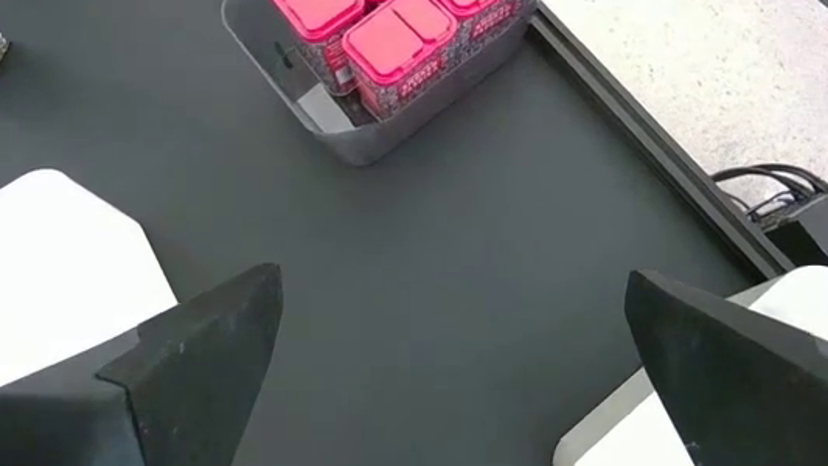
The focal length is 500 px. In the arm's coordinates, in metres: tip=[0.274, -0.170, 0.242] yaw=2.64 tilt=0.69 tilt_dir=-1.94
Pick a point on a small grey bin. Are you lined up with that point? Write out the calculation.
Small grey bin: pixel (359, 142)
Going straight down, the gripper lands at: (466, 342)
Gap right in the picture ≈ -0.066 m
Gap up in the picture ≈ 0.123 m
Picture right, in the arm's axes = (cos(yaw), sin(yaw)) = (cos(2.64), sin(2.64)) = (-0.877, 0.481)
Picture up, in the arm's axes = (-sin(yaw), cos(yaw)) = (-0.481, -0.877)
Move = gap right × picture right + gap up × picture up = -0.066 × (-0.877, 0.481) + 0.123 × (-0.481, -0.877) = (-0.001, -0.140) m
Goal = tip + move = (0.274, -0.170) + (-0.001, -0.140) = (0.273, -0.310) m
Length of the move = √((-0.001)² + (-0.140)²) = 0.140 m
Lined up (within 0.02 m)? 0.140 ≥ 0.02, so no
